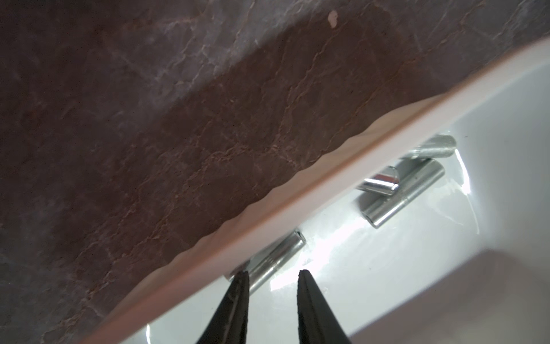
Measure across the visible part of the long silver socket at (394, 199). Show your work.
Real span ≈ 4.7 cm
Edge pixels: (368, 221), (439, 163)
Apparent span = sqrt((439 - 368)^2 + (221 - 163)^2) = 92 px
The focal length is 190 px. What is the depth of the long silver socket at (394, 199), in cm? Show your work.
Depth = focal length * real span / apparent span = 190 * 4.7 / 92 = 9.7 cm
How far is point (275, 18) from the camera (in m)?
0.10
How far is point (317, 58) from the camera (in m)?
0.10
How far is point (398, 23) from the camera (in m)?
0.10
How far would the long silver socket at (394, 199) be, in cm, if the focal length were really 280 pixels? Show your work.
Depth = focal length * real span / apparent span = 280 * 4.7 / 92 = 14.3 cm
